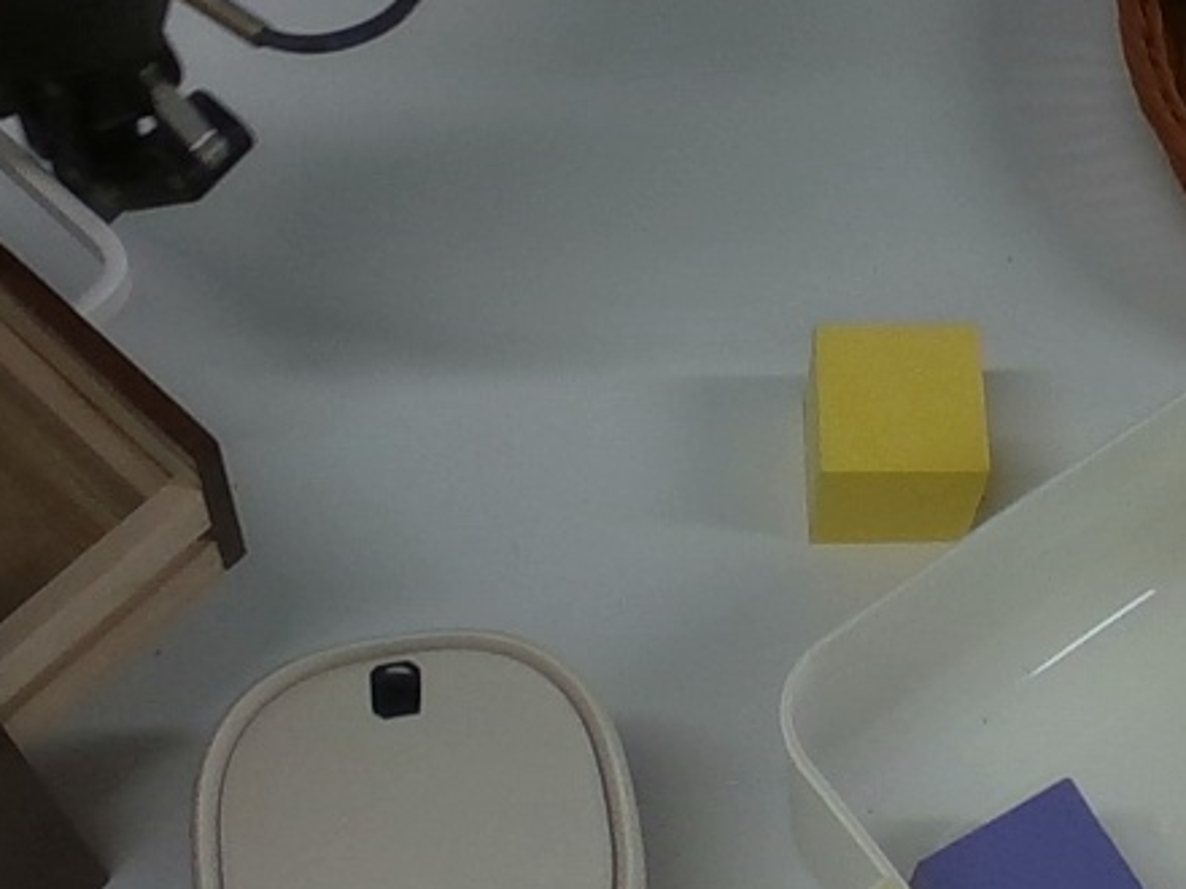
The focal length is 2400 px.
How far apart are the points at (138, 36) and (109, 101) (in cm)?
3.3
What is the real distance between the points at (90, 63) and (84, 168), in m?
0.088
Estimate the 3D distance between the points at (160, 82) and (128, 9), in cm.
4.2
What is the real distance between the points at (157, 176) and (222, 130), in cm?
2.5
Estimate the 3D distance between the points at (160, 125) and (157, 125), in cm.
0.1
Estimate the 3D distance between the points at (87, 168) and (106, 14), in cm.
10.7
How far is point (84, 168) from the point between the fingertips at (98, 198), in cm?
5.1
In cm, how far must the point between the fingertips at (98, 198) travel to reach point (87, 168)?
5.1
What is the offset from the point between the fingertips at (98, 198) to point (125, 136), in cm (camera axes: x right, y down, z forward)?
2.1, -1.4, -4.9
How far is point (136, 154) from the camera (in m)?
0.753
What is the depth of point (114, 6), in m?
0.658
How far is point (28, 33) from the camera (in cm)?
65.3
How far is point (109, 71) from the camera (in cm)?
69.0
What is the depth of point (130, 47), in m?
0.679
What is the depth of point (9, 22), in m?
0.649
